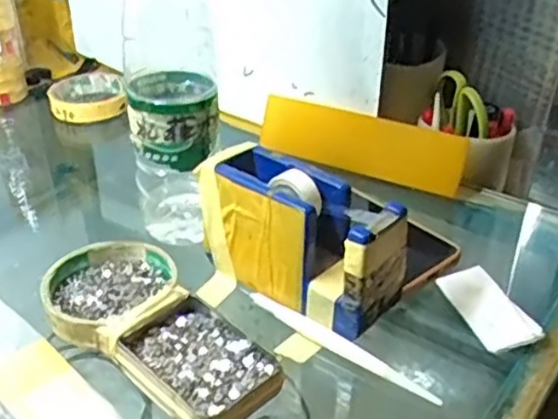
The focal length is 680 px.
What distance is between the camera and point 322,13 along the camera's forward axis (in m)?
0.568

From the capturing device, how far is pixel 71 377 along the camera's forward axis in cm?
37.2

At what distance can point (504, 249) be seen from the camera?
23.03 inches

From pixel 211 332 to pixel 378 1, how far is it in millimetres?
294

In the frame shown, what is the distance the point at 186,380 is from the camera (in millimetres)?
371

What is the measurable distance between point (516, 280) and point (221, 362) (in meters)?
0.321

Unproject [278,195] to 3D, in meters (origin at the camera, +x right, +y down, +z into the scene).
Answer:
(-0.001, -0.008, 0.401)

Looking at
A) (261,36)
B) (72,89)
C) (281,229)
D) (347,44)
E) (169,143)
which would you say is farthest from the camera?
(72,89)

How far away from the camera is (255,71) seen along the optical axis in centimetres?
65.7

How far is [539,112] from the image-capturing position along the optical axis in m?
0.602

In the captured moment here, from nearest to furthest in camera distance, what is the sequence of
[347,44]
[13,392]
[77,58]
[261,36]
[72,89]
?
[13,392] < [347,44] < [261,36] < [72,89] < [77,58]

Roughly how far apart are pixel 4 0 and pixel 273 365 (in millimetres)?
516

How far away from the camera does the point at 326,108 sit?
60.0 cm

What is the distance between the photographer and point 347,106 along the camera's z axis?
608 mm

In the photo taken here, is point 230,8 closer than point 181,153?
No

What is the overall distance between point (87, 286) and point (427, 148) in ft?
0.966

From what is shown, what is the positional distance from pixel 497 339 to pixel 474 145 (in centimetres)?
20.8

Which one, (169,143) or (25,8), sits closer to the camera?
(169,143)

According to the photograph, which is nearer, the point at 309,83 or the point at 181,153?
the point at 181,153

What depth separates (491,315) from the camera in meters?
0.421

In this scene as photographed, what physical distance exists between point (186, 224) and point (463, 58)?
0.313 meters

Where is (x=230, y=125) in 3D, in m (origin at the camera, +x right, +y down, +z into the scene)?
(-0.049, -0.086, 0.687)

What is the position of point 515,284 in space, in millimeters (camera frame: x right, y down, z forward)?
(208, 66, 596)
